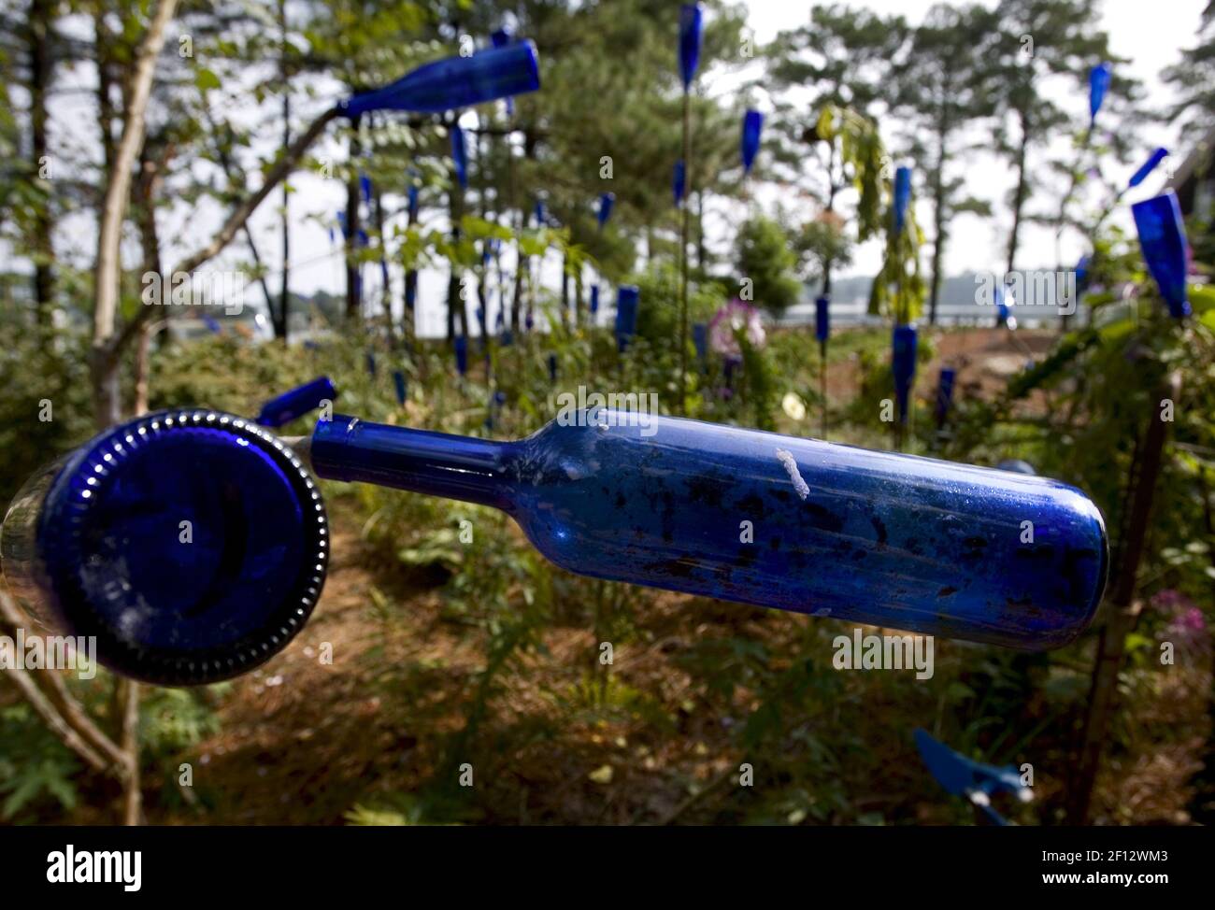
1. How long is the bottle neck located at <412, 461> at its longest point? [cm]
7.3 cm
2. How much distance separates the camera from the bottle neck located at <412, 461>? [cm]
30.7 cm
